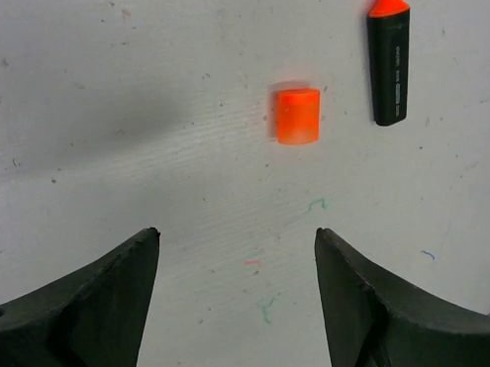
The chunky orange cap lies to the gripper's right.
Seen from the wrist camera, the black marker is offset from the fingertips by 3.4 in to the right.
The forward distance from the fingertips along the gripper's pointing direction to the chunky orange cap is 3.7 in.
